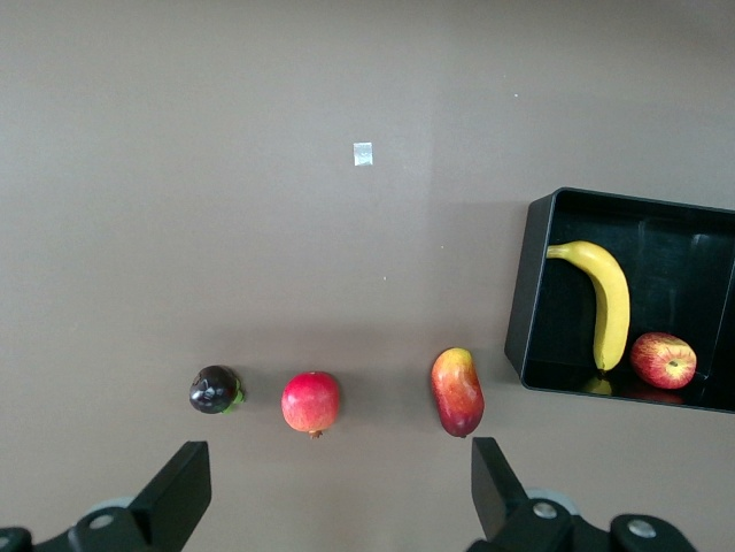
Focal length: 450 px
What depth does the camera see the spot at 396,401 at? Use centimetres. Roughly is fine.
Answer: 63 centimetres
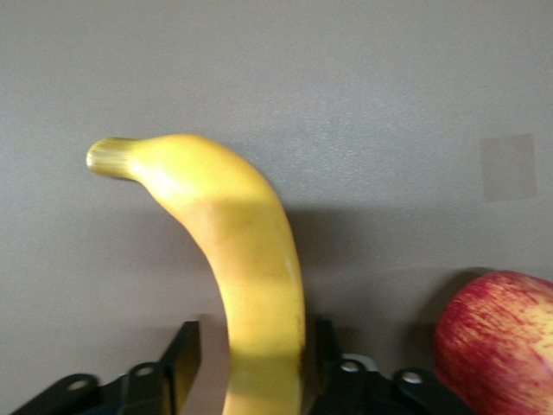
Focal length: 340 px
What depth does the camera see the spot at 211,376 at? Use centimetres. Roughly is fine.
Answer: 16 centimetres
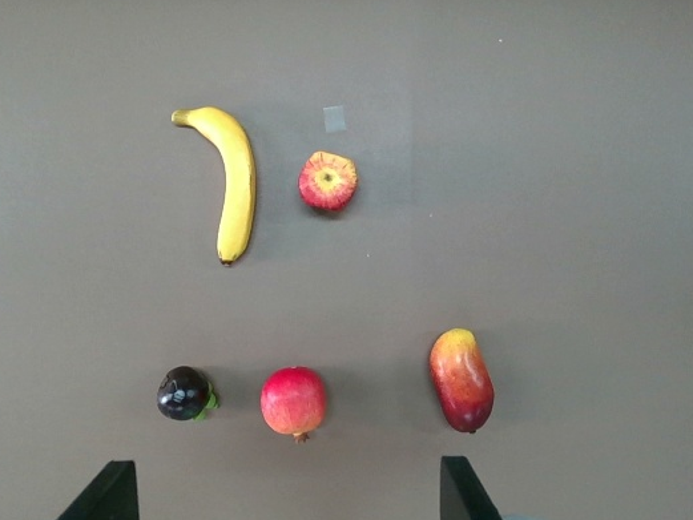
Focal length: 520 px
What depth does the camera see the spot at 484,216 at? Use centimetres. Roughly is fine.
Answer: 62 centimetres
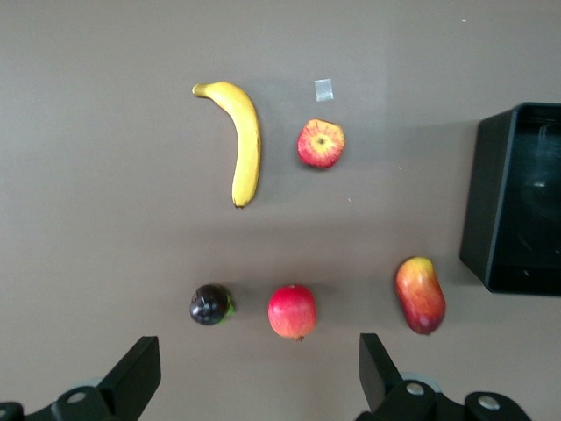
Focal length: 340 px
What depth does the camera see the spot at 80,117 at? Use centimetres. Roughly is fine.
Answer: 52 centimetres
